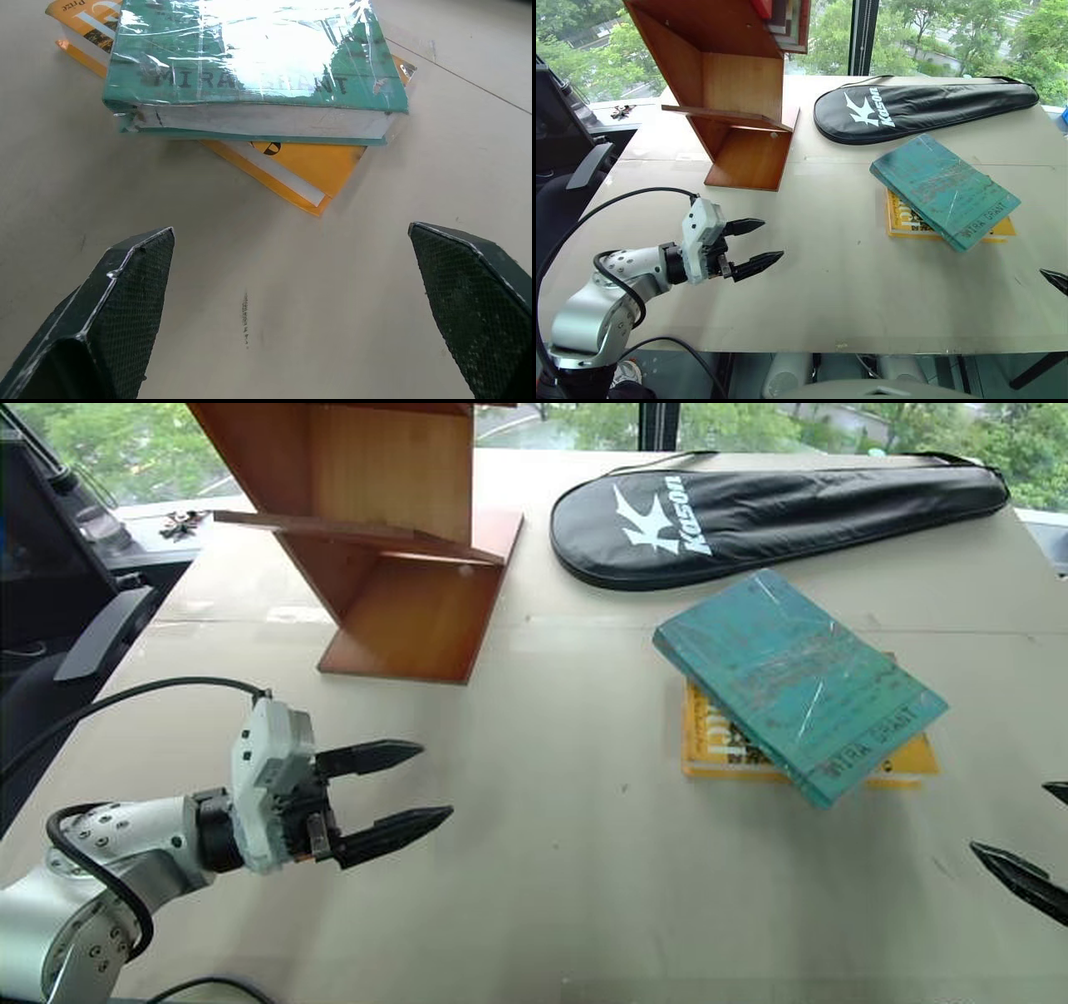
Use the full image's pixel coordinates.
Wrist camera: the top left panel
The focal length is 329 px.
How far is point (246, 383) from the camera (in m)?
0.153
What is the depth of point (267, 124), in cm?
19.4
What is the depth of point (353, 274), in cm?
18.5
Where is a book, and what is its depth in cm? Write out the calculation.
Location: (250, 59)
Edges: (107, 73), (398, 73)
Apparent span = 398 − 107 = 291 px
Real span ≈ 17.3 cm
Distance = focal length × real span ÷ apparent span = 329 × 17.3 ÷ 291 = 19.6 cm
